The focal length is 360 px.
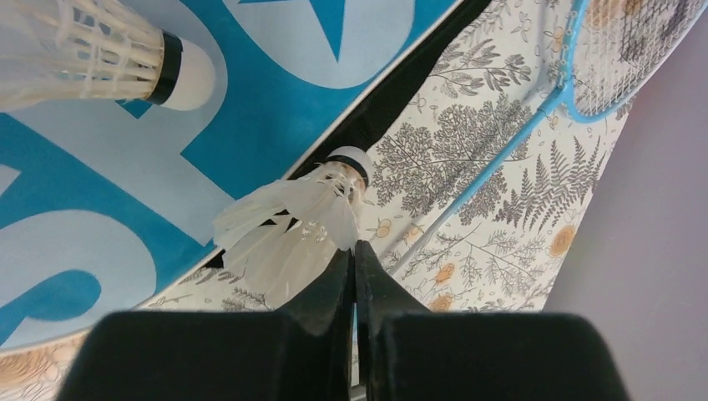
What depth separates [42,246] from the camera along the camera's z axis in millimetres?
148

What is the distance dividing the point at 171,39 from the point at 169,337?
0.413 ft

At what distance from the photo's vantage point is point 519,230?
0.351 meters

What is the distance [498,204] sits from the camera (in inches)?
12.44

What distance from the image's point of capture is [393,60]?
18.7 centimetres

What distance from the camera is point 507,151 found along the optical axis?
26.1 cm

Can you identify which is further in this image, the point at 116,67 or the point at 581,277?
the point at 581,277

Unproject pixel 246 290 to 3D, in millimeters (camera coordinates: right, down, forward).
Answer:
(-69, 54, 225)

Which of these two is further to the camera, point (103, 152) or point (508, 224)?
point (508, 224)

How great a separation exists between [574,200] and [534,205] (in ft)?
0.221

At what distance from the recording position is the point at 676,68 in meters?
0.348

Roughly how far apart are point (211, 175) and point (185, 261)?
4.4cm

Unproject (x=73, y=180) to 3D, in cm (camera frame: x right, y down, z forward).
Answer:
(-11.6, -1.0, 14.6)

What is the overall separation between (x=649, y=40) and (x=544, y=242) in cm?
20.7

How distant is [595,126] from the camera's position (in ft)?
1.116

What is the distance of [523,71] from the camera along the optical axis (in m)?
0.264

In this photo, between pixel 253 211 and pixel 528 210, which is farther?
pixel 528 210

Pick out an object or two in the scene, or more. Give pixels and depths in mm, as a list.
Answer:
- white shuttlecock [296,221]: 155 mm
- blue bag [124,167]: 152 mm
